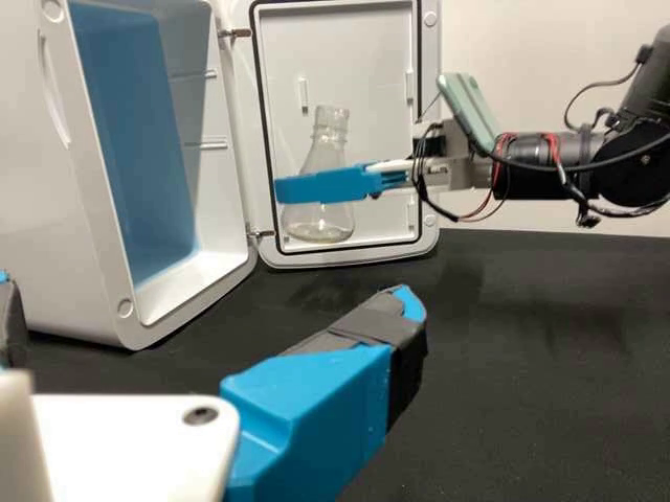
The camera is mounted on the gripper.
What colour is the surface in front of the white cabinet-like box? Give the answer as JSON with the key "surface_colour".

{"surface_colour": "black"}

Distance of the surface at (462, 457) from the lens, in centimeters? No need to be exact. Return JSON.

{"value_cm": 33}

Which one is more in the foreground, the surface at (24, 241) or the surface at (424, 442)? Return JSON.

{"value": "surface at (424, 442)"}

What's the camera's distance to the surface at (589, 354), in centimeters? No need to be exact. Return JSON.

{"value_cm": 44}

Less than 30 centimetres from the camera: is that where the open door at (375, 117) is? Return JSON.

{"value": false}

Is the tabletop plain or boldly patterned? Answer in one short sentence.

The tabletop is plain, with no bold pattern.

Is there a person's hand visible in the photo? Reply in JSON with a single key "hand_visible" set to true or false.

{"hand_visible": false}

